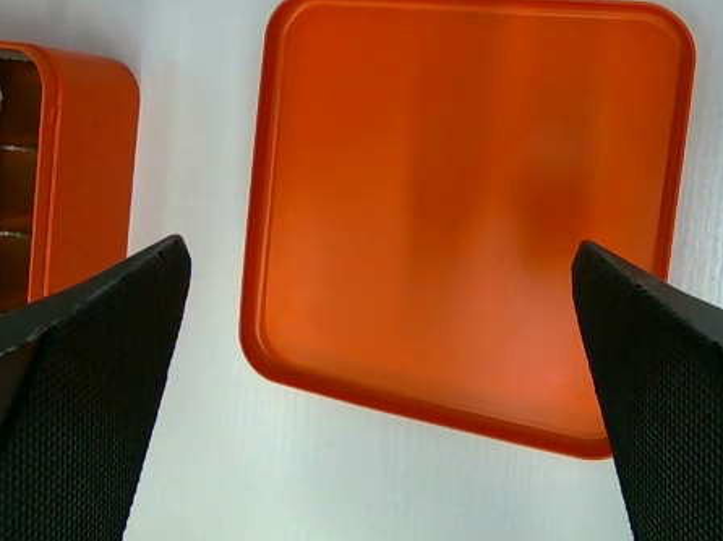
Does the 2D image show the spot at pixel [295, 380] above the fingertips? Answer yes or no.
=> No.
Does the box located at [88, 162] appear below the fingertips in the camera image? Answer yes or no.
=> No.
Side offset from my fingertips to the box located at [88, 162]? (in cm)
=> 14.3 cm to the left.
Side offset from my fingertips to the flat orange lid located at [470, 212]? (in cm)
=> 3.8 cm to the right.
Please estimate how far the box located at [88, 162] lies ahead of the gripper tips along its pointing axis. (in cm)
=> Approximately 11.8 cm.
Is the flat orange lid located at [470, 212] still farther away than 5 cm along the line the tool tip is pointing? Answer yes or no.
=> Yes.
